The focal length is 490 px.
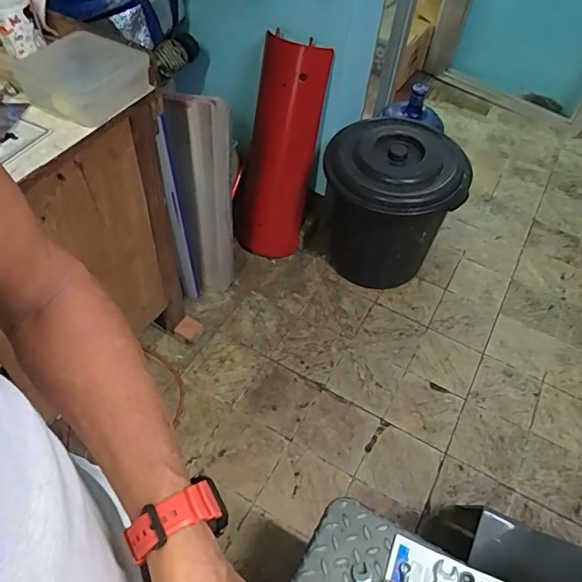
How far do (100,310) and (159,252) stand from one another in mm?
1036

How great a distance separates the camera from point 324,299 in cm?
184.4

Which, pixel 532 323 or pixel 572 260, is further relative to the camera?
pixel 572 260

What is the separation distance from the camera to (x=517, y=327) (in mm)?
1821

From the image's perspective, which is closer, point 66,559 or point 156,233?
point 66,559

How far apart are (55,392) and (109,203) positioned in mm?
806

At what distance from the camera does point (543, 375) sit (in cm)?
169.2

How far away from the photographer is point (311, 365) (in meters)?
1.662

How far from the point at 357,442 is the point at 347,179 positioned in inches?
31.45

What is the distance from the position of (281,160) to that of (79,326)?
5.121ft

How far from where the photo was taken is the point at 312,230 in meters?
1.866

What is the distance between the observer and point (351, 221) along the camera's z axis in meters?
1.643

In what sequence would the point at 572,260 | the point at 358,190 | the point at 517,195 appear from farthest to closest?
the point at 517,195
the point at 572,260
the point at 358,190

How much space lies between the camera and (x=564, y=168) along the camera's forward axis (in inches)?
98.91

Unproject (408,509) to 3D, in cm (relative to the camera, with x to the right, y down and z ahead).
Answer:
(32.5, 60.3, 136.0)

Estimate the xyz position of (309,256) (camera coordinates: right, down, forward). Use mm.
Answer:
(74, -138, 1969)

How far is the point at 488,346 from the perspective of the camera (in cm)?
175.3

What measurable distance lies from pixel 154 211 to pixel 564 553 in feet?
3.858

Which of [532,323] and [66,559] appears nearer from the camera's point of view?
[66,559]

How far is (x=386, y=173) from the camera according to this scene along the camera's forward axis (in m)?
1.545

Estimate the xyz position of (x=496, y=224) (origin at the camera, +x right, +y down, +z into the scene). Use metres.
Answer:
(0.923, -0.300, 2.215)

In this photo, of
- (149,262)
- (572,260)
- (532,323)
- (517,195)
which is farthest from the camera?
(517,195)

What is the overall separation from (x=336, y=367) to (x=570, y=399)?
0.792 metres
